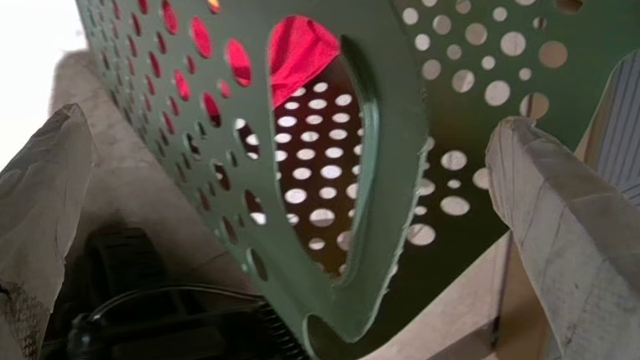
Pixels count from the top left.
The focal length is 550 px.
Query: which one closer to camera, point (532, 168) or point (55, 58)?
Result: point (532, 168)
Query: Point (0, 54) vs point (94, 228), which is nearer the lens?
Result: point (0, 54)
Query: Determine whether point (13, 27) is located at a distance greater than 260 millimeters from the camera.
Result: yep
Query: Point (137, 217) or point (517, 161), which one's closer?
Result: point (517, 161)
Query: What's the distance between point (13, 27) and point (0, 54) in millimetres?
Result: 28
